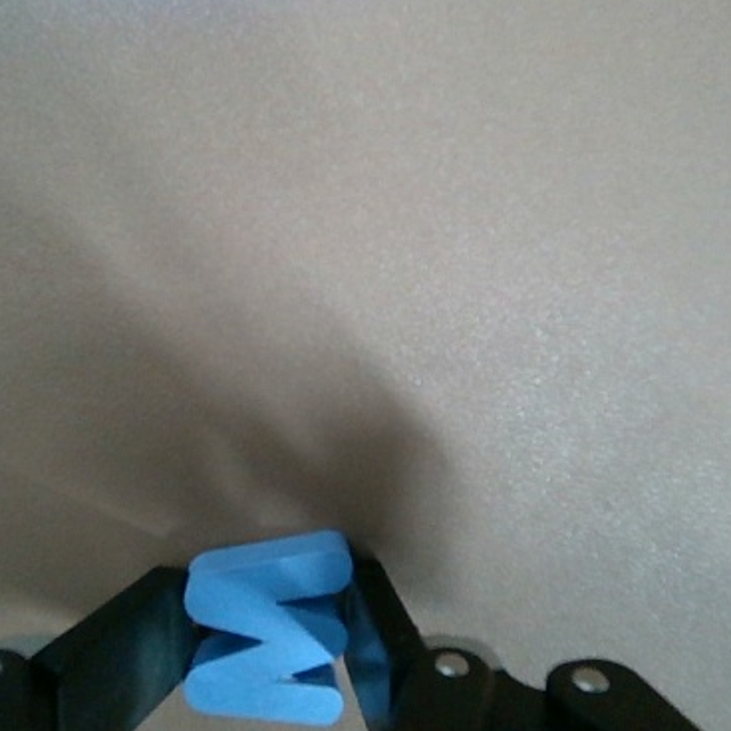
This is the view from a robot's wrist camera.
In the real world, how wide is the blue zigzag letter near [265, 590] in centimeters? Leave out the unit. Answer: 2.4
